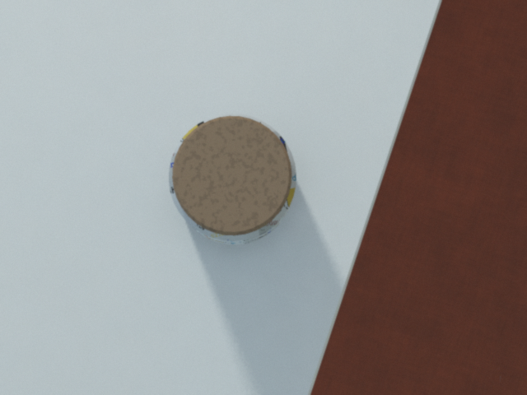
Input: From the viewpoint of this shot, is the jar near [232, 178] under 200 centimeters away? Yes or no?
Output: Yes.
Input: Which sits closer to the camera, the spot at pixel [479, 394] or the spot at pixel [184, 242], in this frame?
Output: spot at pixel [184, 242]
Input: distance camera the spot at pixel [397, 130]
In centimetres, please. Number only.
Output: 114.3
